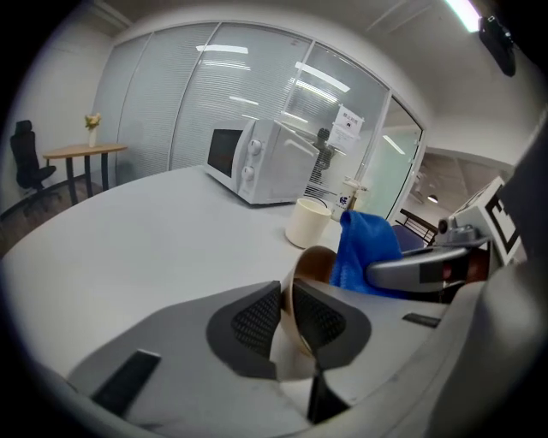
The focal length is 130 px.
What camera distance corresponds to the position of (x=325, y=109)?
3.443ft

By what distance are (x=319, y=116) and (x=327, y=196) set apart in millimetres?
877

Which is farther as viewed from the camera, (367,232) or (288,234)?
(288,234)

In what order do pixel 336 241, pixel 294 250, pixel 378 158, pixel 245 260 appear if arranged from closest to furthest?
pixel 245 260
pixel 294 250
pixel 336 241
pixel 378 158

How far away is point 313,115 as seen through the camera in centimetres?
107.4

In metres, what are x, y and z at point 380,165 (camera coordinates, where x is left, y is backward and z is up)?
(-1.317, -1.396, 0.670)

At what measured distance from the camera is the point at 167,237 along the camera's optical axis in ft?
0.58

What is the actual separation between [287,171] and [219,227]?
0.905ft

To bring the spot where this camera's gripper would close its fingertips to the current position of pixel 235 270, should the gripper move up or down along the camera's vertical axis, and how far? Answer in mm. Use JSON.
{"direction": "down", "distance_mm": 28}

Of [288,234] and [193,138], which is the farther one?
[193,138]

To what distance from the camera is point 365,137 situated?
1.20 meters

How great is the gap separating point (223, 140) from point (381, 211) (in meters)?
2.22

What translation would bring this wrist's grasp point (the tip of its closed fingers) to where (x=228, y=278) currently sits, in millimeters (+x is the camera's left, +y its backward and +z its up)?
(81, -51, -33)

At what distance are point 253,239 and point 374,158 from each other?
181.2cm

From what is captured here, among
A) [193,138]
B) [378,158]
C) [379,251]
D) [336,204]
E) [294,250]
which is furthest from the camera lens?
[378,158]

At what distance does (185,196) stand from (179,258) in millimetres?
235

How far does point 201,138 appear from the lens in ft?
3.47

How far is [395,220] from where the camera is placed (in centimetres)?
173.3

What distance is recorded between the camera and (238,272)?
176mm

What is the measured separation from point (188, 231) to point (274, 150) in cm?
28.6

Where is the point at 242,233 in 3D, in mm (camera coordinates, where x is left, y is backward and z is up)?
(81, -264, -36)

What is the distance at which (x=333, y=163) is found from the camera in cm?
131.0

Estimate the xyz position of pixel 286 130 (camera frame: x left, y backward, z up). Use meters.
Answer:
(-0.015, -0.321, 0.239)

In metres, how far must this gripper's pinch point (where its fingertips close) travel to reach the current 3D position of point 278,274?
0.10

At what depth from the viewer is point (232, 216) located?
30.9cm

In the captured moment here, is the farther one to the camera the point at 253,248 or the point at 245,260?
the point at 253,248

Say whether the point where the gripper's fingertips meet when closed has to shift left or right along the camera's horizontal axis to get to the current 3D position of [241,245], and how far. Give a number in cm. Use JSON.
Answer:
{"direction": "left", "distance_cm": 8.1}
